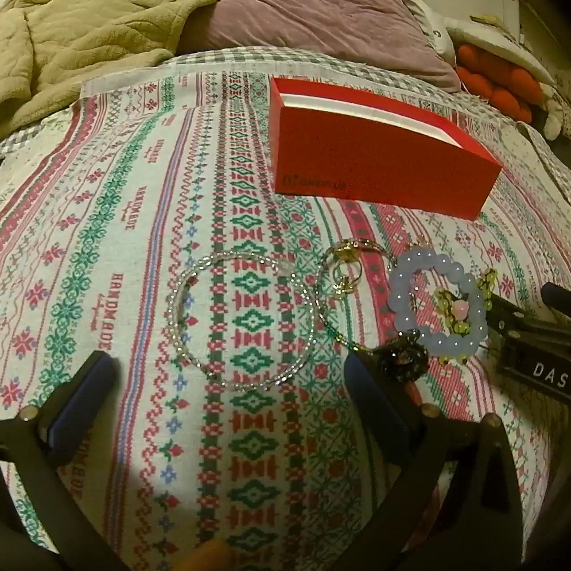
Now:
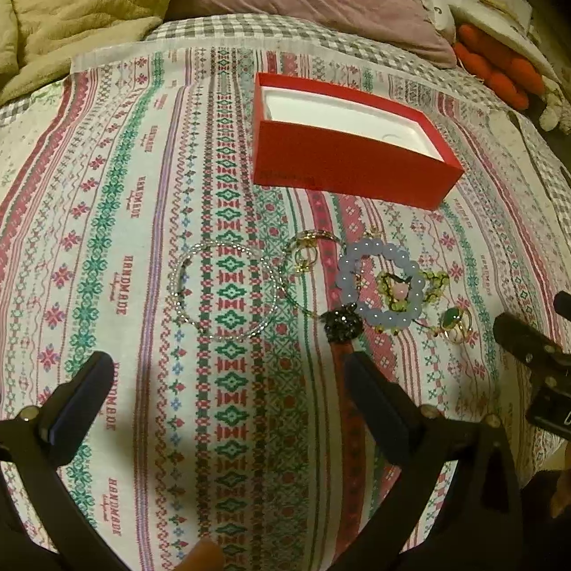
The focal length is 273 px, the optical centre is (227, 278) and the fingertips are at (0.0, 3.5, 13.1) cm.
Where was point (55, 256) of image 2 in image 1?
[33, 271]
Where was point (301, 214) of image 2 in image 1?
[335, 224]
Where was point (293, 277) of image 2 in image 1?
[333, 302]
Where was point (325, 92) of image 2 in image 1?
[346, 99]
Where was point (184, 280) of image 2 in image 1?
[187, 304]
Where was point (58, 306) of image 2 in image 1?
[29, 331]
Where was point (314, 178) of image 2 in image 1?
[345, 184]
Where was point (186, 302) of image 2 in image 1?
[190, 334]
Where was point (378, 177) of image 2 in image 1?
[416, 182]
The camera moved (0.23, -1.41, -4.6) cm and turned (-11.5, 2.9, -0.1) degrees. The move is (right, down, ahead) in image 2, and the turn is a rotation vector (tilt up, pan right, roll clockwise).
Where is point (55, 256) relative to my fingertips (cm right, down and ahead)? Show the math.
Match in image 1: (33, 271)
Lens distortion: too large to triangulate
Depth ≈ 17.4 cm
Right of the camera ≈ -12.7 cm
Down from the camera ≈ -1.6 cm
From the fingertips = (right, down, depth) - fingertips = (-12.7, -1.6, 17.4) - (0.0, 3.5, 13.1) = (-12.7, -5.1, 4.3) cm
If I closed now, would that point be between the fingertips? no
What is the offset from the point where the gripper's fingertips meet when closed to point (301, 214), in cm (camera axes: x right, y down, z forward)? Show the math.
Match in image 1: (335, 224)
Lens distortion: small
Without the rotation = (335, 224) rotated by (11.5, -2.9, 0.1) degrees = (326, 166)
Disparity in y = 166 - 214 = -48 px
Pixels from centre = 166 - 278 = -112 px
Depth = (focal length × move down - pixels from centre × move ahead) / disparity = (273 × (-1.41) - (-112) × (-4.6)) / (-48) = (-384.93 - 515.2) / (-48) = -900.13 / (-48) = 18.8 cm
Right of the camera ≈ 5.4 cm
Down from the camera ≈ -4.6 cm
From the fingertips = (right, down, depth) - fingertips = (5.4, -4.6, 18.8) - (0.0, 3.5, 13.1) = (5.4, -8.1, 5.7) cm
If I closed now, would that point be between the fingertips? no
